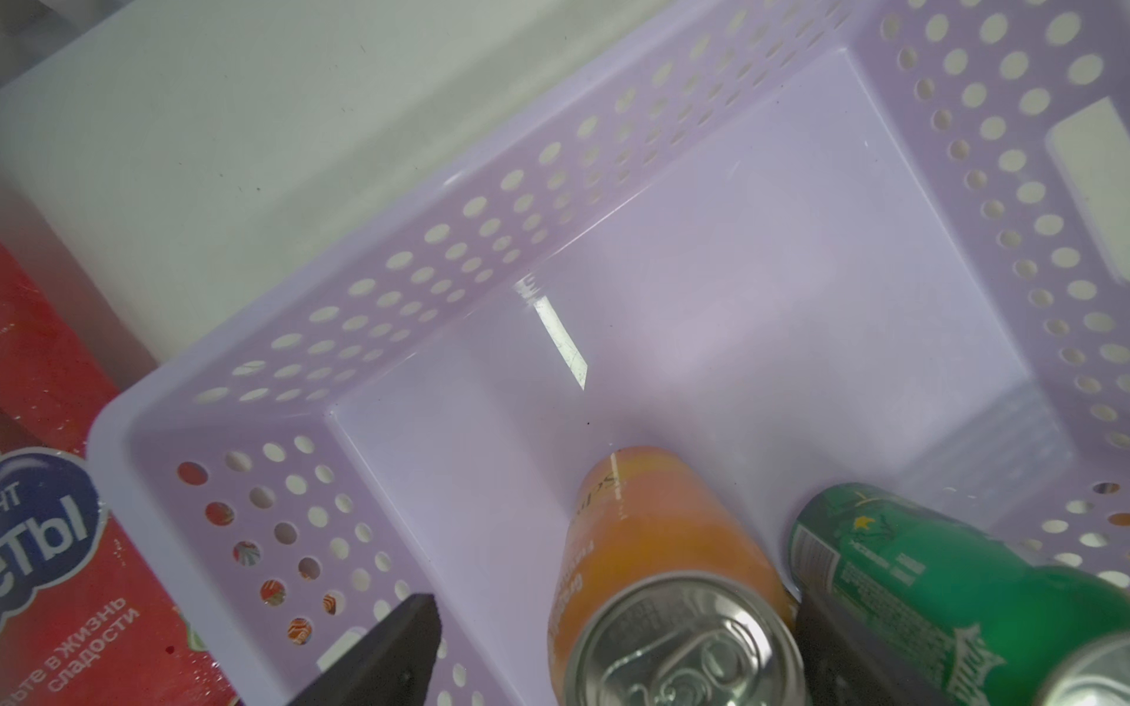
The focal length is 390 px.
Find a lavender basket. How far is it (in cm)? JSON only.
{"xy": [778, 256], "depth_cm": 20.5}
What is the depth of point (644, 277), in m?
0.20
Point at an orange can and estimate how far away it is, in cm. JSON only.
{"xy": [672, 604], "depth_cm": 9.2}
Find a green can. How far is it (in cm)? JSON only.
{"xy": [986, 616], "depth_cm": 10.8}
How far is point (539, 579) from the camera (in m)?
0.20
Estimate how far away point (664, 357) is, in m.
0.20
